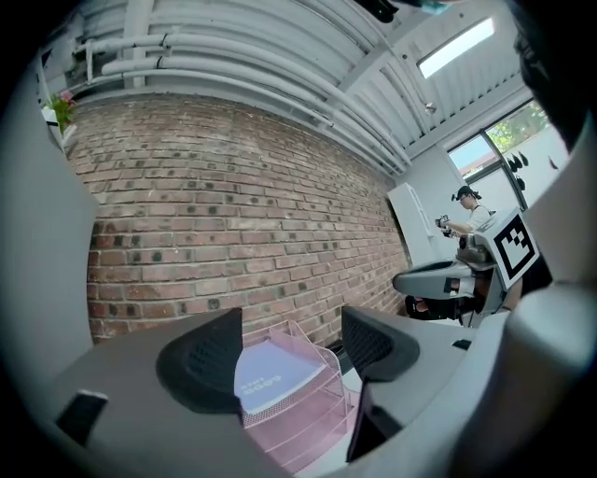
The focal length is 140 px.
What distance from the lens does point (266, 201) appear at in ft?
2.172

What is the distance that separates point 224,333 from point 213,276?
462mm

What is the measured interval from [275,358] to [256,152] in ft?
3.130

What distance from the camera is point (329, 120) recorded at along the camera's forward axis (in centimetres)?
114.5

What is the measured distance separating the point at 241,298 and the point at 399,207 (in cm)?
181.6

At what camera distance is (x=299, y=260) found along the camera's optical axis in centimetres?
65.3

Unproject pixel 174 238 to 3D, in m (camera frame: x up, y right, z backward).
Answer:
(0.004, -0.429, -0.412)

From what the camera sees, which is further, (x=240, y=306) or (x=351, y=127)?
(x=351, y=127)

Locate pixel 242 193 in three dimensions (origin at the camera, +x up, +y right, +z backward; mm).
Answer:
(210, -245, -606)

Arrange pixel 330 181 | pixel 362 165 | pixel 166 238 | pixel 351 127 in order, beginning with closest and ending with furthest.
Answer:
pixel 166 238 < pixel 330 181 < pixel 351 127 < pixel 362 165

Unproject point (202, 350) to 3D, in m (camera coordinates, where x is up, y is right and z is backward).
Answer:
(-0.051, -0.043, -0.048)

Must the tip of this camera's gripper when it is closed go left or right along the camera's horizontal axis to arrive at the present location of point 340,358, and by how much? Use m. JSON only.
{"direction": "right", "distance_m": 0.168}

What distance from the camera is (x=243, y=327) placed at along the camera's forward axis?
44.2 cm

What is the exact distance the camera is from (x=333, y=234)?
0.835m

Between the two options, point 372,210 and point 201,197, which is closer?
point 201,197

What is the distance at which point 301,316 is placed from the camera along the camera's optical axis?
0.565 meters

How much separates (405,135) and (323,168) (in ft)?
7.204

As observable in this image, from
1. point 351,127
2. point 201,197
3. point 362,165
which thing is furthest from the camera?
point 362,165

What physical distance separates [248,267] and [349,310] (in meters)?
0.496

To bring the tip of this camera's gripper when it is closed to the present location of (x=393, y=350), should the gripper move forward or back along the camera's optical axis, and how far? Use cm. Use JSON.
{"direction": "back", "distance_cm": 7.0}

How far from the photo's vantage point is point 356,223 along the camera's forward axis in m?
1.017

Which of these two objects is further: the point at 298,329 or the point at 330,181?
the point at 330,181

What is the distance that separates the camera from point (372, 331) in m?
0.055

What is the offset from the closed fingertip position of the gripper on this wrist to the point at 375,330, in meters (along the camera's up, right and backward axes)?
(0.011, 0.029, 0.057)

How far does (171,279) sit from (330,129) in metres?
1.841

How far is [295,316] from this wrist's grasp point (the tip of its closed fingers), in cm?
51.9

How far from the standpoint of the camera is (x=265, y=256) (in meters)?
0.573
